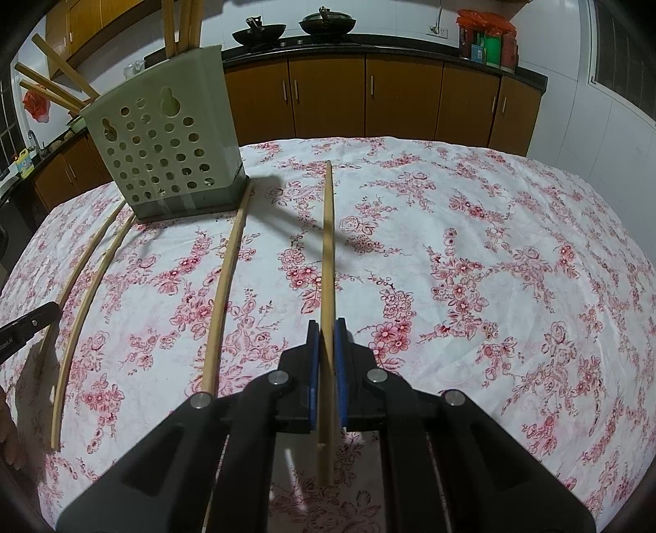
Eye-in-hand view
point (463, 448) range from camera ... 5 centimeters
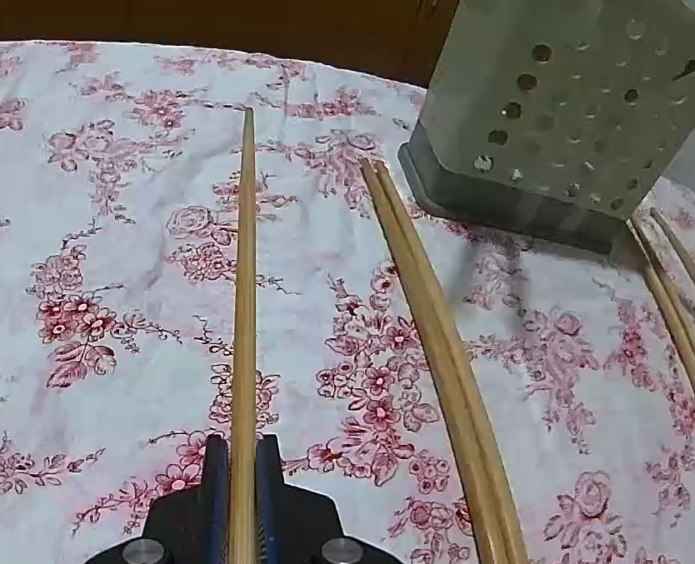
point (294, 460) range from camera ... 13 centimeters
